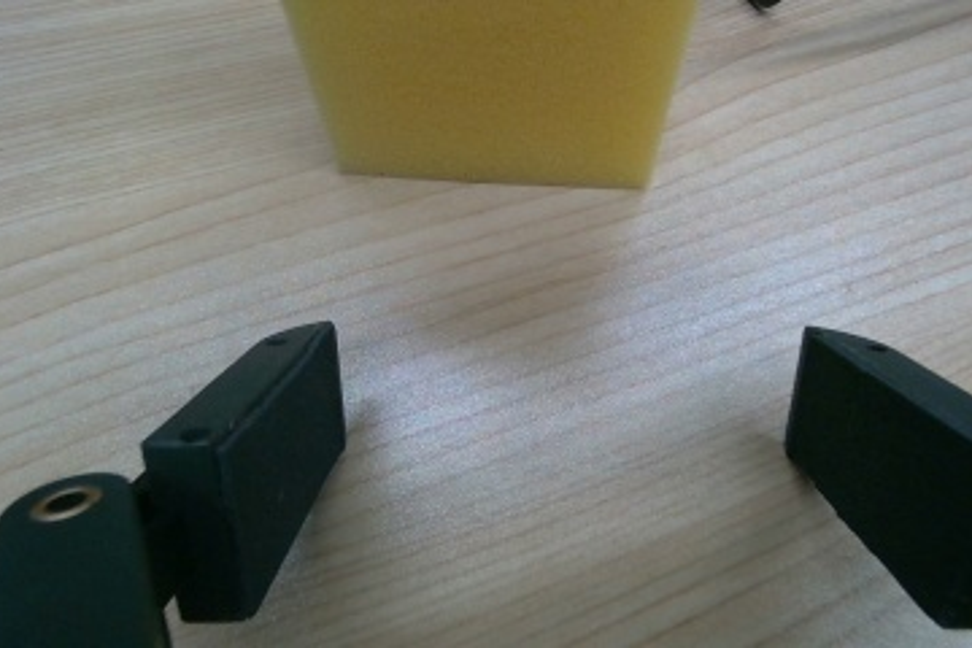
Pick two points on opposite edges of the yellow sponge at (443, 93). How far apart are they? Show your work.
Real size ≈ 6.7 cm
Edge pixels: (317, 93), (670, 93)
Size in pixels = 670 - 317 = 353 px
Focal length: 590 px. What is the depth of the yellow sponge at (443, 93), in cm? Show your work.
Depth = focal length · real size / size in pixels = 590 · 6.7 / 353 = 11.2 cm
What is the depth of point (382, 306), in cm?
11.6
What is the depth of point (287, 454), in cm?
7.3
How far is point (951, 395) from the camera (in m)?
0.069
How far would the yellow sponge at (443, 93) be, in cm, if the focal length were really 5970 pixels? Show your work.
Depth = focal length · real size / size in pixels = 5970 · 6.7 / 353 = 113.3 cm
